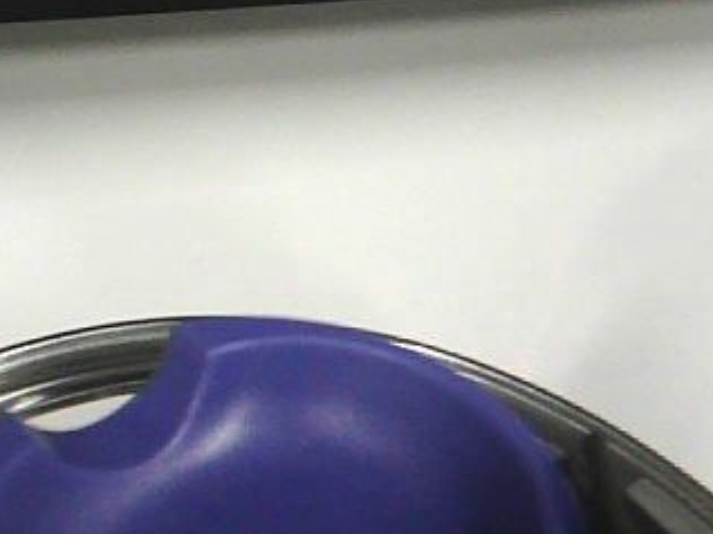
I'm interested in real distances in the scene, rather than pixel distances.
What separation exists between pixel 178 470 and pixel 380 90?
0.332 m

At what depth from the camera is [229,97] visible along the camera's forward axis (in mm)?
411

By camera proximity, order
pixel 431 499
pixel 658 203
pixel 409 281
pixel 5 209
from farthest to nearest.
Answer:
1. pixel 658 203
2. pixel 409 281
3. pixel 5 209
4. pixel 431 499

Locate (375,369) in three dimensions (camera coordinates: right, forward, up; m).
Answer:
(0.002, 0.130, -0.012)

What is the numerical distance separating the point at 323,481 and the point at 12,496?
0.033m

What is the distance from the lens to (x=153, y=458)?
0.119 metres

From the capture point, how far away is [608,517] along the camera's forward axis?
0.101 meters

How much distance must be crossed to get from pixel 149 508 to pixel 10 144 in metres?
0.292

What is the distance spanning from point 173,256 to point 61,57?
9.2 cm

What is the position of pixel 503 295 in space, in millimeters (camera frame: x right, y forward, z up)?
(66, 508, -12)

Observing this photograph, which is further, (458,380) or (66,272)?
(66,272)

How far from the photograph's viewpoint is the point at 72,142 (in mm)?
392

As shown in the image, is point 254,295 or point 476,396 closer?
point 476,396

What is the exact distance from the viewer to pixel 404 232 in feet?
1.545

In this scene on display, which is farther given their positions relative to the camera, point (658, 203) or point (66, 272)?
point (658, 203)

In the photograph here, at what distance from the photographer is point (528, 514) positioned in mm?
120

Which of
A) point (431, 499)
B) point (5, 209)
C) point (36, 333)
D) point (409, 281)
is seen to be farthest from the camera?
point (409, 281)

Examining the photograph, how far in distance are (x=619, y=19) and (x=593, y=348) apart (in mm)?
161

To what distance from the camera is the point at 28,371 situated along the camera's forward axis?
7.96 inches

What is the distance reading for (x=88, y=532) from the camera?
0.370 ft

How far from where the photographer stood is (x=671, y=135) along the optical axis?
0.508 m

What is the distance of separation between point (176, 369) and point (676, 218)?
0.439 meters

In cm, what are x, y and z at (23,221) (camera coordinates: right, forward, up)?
(-12.2, 39.6, 1.7)
